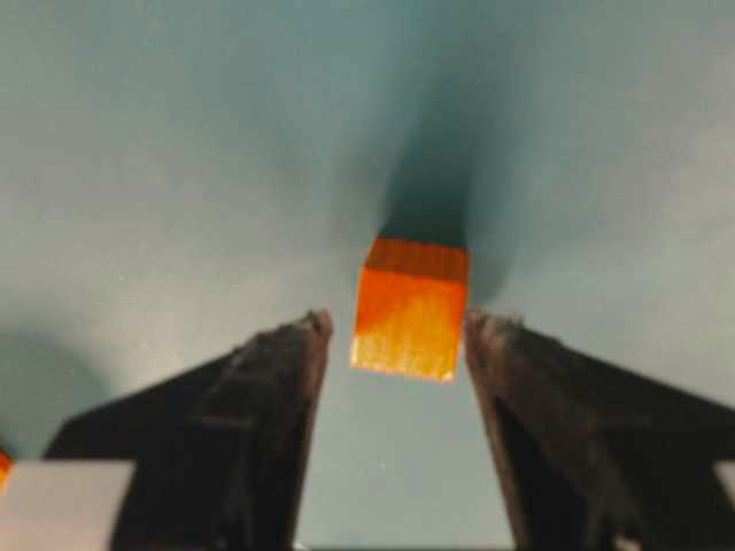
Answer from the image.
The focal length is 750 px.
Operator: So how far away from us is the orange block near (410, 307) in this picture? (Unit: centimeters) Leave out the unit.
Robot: 14.5
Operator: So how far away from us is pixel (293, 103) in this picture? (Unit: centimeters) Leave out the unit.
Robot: 16.0
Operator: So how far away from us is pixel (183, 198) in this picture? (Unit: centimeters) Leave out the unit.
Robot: 17.2
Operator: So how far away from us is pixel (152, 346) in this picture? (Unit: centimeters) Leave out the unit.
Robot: 18.8
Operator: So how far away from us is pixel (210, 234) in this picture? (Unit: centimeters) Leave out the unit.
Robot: 17.4
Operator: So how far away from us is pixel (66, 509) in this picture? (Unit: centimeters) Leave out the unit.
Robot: 7.4
